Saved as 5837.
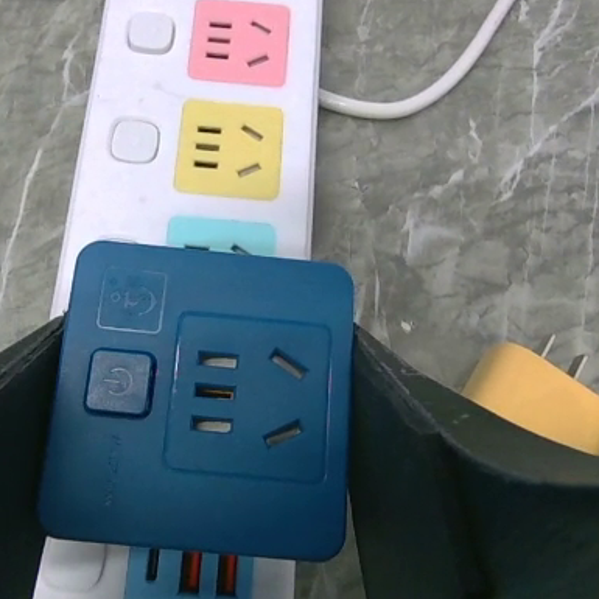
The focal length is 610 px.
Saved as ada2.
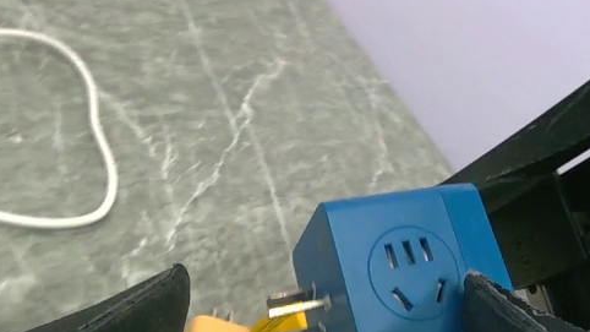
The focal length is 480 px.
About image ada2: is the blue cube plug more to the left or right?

Right.

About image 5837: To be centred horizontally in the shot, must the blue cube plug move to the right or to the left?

Right.

